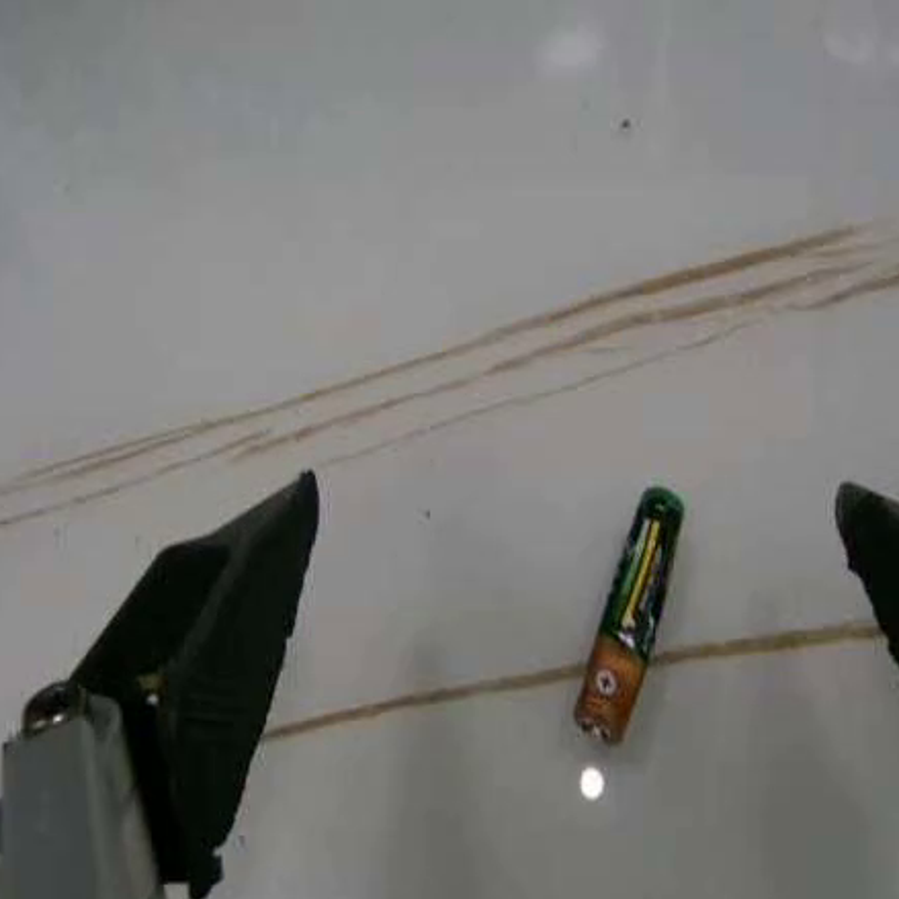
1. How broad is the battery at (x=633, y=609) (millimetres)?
roughly 11 millimetres
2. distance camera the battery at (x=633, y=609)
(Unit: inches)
roughly 5.3 inches
